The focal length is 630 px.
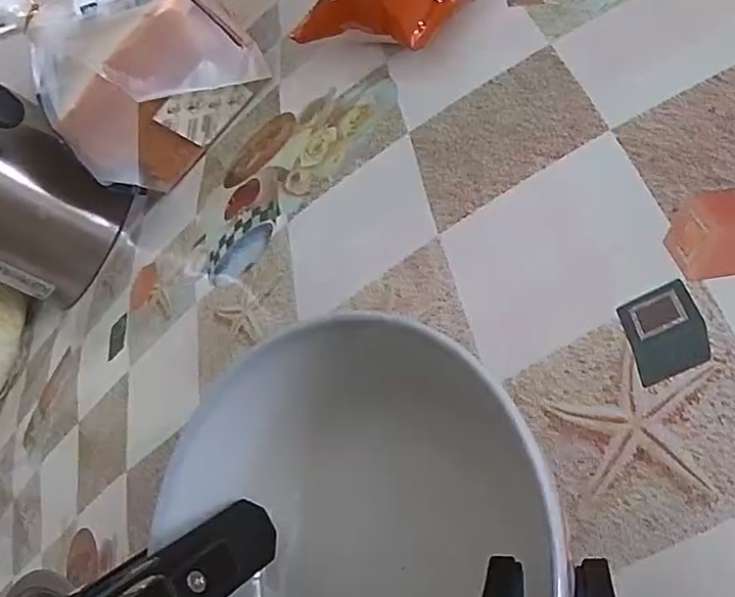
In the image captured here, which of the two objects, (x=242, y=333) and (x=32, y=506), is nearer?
(x=242, y=333)

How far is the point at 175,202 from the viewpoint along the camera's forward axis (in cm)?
38.3

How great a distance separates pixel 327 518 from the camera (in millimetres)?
156

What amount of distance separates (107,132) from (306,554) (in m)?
0.283

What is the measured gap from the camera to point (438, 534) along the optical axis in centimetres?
13.6

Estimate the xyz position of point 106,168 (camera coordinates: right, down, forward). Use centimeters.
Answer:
(-16.3, -8.3, 35.8)

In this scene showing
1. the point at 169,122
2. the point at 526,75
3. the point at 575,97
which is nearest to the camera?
the point at 575,97

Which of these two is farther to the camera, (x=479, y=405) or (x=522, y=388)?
(x=522, y=388)

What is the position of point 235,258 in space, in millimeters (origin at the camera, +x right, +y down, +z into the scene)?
(-65, -21, 302)

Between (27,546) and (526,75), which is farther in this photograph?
(27,546)

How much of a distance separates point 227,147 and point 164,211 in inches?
2.40

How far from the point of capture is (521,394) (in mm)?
168

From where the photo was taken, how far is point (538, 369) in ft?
0.549

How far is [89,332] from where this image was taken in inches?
15.93

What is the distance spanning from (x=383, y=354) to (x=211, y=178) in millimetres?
251

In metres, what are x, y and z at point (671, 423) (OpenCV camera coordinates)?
(0.072, 0.029, 0.135)

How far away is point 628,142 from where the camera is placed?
0.180 metres

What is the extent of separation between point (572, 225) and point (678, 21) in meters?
0.092

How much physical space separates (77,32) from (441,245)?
0.274m

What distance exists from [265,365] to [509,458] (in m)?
0.070

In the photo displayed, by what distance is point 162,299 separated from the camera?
13.34 inches

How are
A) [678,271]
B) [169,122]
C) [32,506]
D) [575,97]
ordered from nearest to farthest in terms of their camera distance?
1. [678,271]
2. [575,97]
3. [169,122]
4. [32,506]

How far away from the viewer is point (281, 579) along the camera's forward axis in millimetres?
158
